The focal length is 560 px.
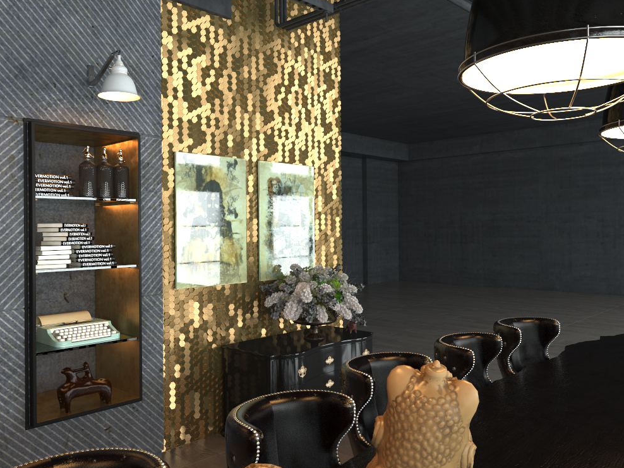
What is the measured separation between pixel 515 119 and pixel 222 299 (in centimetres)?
1115

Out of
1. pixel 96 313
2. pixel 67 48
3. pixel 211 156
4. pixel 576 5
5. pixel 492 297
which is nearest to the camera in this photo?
pixel 576 5

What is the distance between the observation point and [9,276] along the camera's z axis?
326cm

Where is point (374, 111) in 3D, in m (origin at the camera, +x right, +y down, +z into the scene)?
(1.41, -2.77, 12.62)

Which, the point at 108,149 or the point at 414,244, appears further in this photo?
the point at 414,244

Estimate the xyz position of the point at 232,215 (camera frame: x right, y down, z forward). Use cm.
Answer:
(-68, -16, 475)

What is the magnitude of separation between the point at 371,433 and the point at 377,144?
47.5ft

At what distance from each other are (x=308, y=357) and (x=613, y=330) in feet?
22.3

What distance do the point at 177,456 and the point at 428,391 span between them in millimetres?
3671

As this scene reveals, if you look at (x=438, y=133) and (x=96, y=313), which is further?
(x=438, y=133)

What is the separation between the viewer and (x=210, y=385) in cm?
462

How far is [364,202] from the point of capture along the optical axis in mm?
16978

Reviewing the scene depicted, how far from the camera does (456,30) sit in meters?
7.47

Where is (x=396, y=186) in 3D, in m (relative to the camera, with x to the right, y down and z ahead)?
(2.74, -1.55, 18.06)

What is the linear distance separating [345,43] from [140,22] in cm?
457

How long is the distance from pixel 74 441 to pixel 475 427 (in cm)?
259

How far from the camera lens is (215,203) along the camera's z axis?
4.62m

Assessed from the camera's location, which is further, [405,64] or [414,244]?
[414,244]

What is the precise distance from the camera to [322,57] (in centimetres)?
563

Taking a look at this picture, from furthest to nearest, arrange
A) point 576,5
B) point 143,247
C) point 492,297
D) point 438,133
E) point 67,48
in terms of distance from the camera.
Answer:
point 438,133, point 492,297, point 143,247, point 67,48, point 576,5

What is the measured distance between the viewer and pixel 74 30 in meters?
3.53

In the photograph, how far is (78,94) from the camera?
11.6ft

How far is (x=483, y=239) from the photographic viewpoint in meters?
16.1
